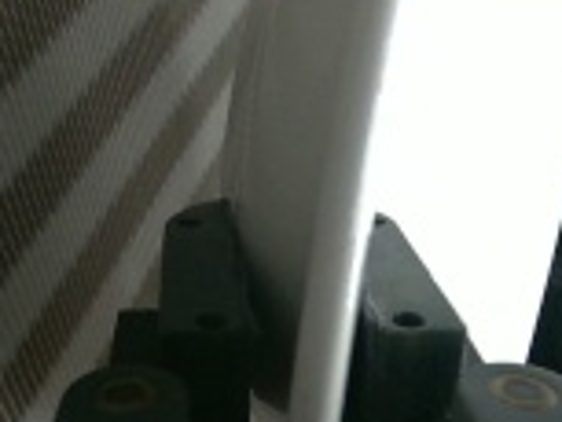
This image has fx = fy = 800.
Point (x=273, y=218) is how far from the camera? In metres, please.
About 0.084 m.
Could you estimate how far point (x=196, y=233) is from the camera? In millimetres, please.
Estimated at 93 mm.
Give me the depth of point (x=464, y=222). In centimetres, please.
About 21.3 cm.
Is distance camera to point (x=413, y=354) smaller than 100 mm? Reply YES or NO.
YES
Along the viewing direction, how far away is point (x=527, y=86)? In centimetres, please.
21.9 cm, roughly.
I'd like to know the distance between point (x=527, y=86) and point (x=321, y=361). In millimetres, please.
Around 169 mm.
